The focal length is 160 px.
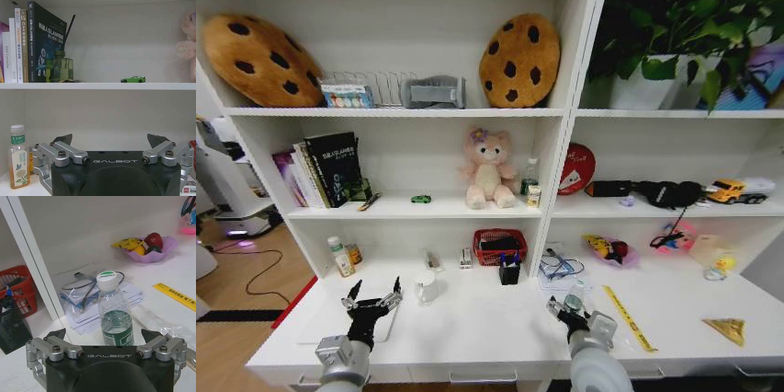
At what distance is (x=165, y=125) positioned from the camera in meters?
0.666

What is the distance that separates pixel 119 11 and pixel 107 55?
0.183m

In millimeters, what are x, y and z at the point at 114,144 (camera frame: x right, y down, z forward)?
(73, 206, 702)

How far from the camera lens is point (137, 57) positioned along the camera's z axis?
660 millimetres

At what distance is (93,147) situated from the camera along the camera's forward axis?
2.346 ft

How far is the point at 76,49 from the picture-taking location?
0.692m

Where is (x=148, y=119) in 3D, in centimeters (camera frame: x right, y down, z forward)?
(21.4, 9.1, 67.4)

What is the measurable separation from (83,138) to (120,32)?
0.479m

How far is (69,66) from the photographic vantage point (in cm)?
58.0

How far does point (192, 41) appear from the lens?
56.3 cm

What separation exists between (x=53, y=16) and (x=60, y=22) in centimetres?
4.3

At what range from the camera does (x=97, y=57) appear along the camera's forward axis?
68.2cm

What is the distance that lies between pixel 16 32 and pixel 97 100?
38.4 cm

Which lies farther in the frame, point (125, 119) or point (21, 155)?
point (125, 119)

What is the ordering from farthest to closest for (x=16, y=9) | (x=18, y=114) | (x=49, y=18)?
(x=18, y=114) > (x=49, y=18) > (x=16, y=9)

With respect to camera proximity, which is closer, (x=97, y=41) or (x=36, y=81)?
(x=36, y=81)

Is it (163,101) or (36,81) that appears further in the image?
(163,101)

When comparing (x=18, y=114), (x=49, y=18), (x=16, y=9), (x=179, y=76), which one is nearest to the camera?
(x=16, y=9)

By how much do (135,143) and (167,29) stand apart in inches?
19.33

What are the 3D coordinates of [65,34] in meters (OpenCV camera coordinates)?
(-0.139, -0.270, 0.686)

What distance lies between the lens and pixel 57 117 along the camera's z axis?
729mm

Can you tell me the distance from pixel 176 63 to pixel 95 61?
0.328 meters

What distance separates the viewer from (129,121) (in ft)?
2.249
